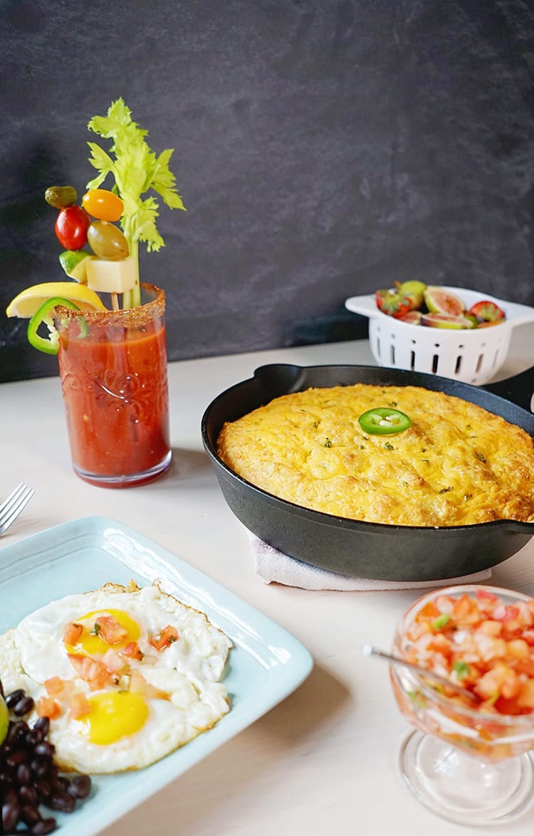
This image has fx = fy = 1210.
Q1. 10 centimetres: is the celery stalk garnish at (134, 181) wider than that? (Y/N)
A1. N

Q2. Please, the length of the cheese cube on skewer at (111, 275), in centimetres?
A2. 3.8 centimetres

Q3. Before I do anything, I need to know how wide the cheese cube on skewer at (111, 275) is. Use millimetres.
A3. 25 millimetres

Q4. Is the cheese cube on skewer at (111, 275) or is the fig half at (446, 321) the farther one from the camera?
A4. The fig half

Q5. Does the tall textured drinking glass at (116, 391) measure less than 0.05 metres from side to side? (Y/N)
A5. N

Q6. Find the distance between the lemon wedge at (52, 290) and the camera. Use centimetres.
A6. 95.0 centimetres

